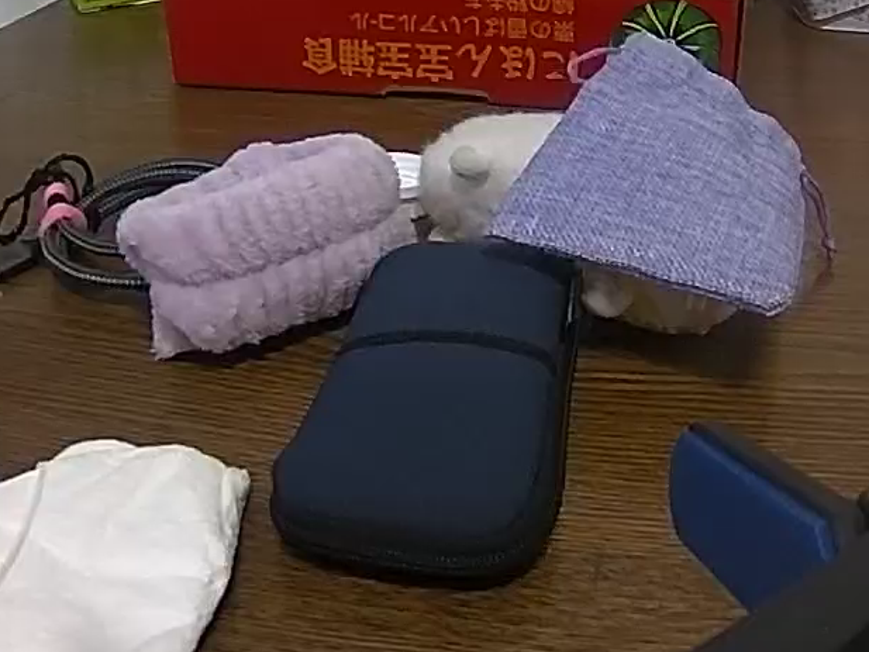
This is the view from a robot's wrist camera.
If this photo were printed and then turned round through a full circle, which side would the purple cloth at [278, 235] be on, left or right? Left
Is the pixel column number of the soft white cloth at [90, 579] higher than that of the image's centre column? No
